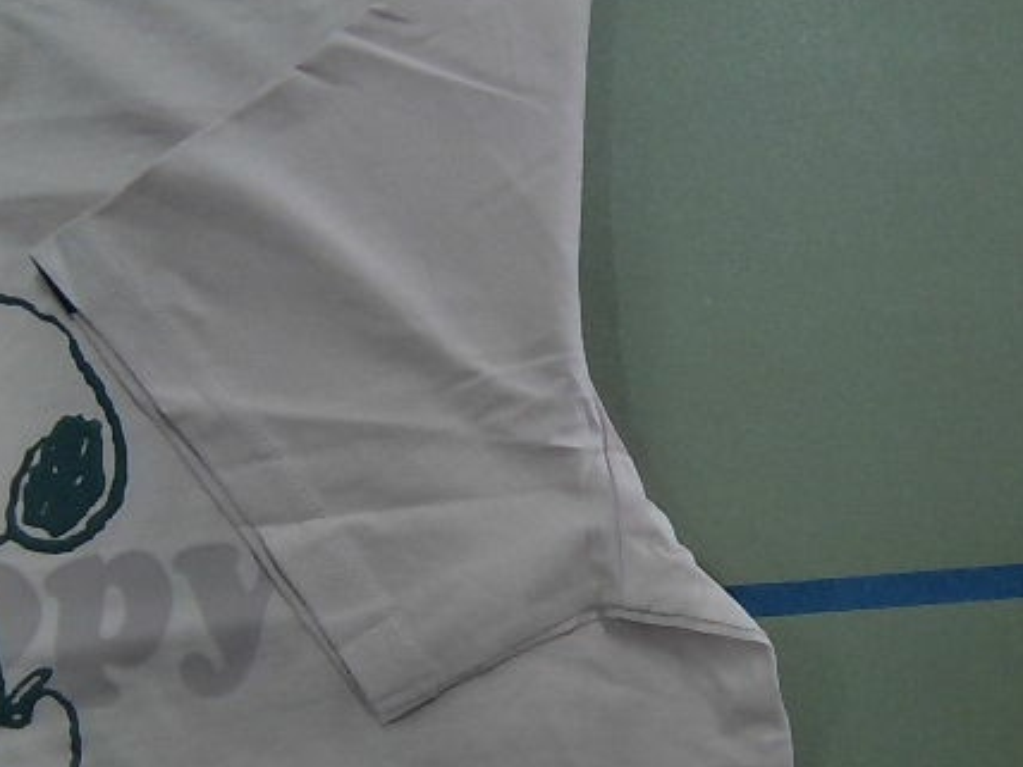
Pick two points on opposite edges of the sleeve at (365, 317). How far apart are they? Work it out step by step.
Physical span ≈ 19.2 cm
Opposite edges: (307, 60), (449, 685)
Span in pixels = sqrt((449 - 307)^2 + (685 - 60)^2) = 641 px
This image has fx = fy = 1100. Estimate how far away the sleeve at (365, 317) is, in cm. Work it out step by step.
Distance = focal length * physical span / span in pixels = 1100 * 19.2 / 641 = 32.9 cm
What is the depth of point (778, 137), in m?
0.332
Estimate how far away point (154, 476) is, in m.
0.326
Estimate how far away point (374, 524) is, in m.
0.323
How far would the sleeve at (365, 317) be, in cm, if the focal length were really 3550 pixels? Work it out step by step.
Distance = focal length * physical span / span in pixels = 3550 * 19.2 / 641 = 106.3 cm
